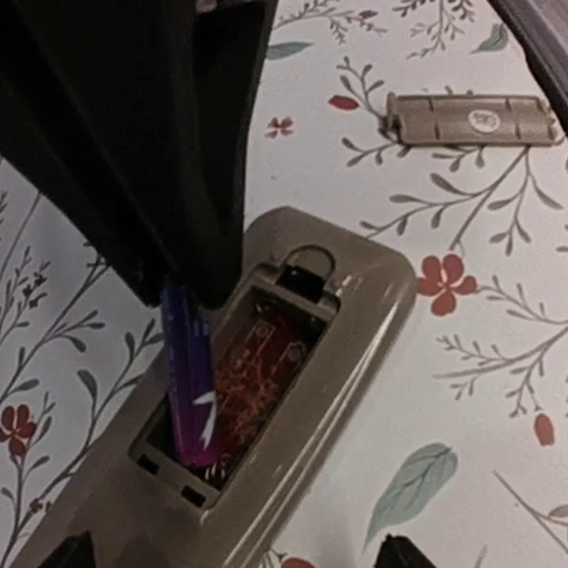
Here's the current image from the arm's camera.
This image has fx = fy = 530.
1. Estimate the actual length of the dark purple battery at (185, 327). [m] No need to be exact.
0.04 m.
